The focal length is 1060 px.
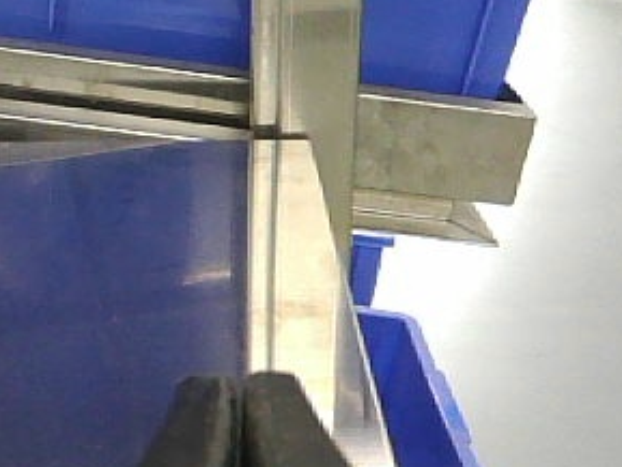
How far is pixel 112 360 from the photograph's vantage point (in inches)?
16.29

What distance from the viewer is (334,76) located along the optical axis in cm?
64.9

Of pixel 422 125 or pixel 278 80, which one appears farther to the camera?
pixel 422 125

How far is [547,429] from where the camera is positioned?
1.697 meters

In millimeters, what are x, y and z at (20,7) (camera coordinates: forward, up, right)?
(705, 153, -196)

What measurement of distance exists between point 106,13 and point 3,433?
0.410 meters

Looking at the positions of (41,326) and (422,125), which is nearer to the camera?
(41,326)

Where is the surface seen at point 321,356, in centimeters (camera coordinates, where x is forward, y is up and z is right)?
(42.8, -4.9, 0.4)

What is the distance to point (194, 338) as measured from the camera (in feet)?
1.420

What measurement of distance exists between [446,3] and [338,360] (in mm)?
381

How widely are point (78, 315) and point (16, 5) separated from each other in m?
0.338

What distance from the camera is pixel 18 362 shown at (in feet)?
1.340

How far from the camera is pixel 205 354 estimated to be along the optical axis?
0.421 meters

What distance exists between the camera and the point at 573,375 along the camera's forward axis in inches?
72.14

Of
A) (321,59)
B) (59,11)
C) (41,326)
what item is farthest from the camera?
(59,11)

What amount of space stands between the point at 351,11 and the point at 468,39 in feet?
0.475

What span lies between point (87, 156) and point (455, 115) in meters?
0.256

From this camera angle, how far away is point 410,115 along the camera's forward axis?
0.723 m

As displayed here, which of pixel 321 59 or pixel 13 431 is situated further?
pixel 321 59

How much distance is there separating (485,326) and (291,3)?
1.406 meters

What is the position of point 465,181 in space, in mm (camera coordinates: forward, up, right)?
(749, 36, 107)

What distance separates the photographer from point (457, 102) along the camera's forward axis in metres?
0.736

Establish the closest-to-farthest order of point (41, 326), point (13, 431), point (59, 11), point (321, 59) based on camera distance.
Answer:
point (13, 431) → point (41, 326) → point (321, 59) → point (59, 11)
